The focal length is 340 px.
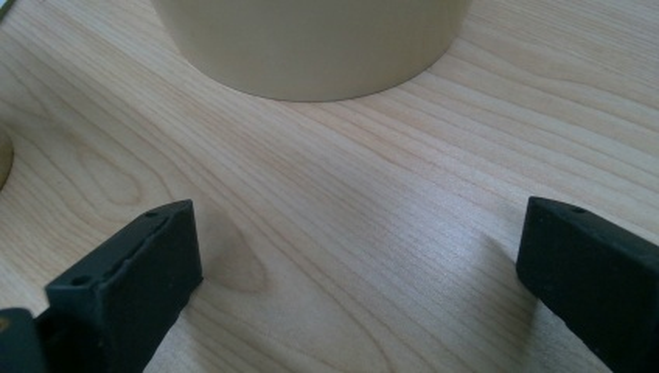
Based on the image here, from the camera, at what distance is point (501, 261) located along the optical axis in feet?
0.321

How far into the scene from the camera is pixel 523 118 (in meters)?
0.122

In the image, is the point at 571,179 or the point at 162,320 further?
the point at 571,179

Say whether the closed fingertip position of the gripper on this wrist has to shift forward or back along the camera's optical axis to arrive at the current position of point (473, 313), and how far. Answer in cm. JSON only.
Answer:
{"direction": "back", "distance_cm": 2.1}

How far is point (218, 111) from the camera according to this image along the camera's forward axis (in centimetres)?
12.3

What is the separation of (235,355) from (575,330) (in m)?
0.078

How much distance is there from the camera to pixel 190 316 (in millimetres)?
91

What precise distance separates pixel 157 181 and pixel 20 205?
0.042 metres

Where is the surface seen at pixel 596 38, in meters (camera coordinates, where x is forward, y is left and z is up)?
(0.141, -0.113, 0.062)

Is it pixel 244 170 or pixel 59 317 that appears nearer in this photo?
pixel 59 317

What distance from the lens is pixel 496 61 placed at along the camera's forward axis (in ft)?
0.443

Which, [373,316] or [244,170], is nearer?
[373,316]

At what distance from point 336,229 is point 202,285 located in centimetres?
4.1

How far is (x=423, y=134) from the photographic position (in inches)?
4.67

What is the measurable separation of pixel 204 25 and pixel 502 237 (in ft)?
0.368

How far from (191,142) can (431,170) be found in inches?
3.24

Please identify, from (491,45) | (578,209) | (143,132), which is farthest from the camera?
(491,45)

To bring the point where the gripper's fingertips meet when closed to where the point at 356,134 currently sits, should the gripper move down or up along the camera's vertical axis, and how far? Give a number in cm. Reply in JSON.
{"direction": "up", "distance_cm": 2.5}

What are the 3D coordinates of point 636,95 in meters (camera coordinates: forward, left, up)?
(0.127, -0.116, 0.034)

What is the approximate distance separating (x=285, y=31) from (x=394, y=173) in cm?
5.5

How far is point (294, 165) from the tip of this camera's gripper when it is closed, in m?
0.024

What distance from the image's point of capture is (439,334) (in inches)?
3.50

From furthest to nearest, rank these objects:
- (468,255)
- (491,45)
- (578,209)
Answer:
1. (491,45)
2. (468,255)
3. (578,209)

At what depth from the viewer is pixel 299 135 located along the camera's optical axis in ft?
0.388

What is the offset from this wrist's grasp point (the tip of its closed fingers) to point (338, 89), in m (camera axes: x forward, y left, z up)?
(0.008, 0.006, 0.041)

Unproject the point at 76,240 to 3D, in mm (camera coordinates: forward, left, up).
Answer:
(101, 76, -16)

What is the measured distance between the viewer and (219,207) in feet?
0.347
